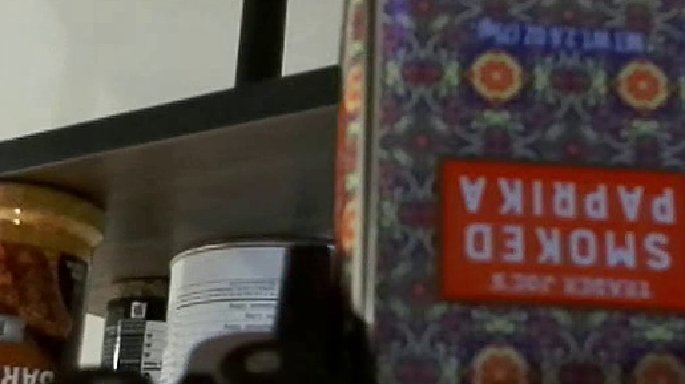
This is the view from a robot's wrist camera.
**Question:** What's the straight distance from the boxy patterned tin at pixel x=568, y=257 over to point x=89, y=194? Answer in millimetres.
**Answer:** 230 mm

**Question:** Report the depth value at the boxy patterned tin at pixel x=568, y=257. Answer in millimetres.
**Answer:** 129 mm

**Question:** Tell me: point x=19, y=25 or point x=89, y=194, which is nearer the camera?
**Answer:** point x=89, y=194

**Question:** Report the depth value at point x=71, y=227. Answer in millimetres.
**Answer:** 325 mm

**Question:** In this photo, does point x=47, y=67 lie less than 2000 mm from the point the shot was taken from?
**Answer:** yes

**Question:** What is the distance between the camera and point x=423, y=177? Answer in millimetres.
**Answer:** 131 mm

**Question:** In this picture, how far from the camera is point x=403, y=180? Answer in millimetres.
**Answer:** 131 mm

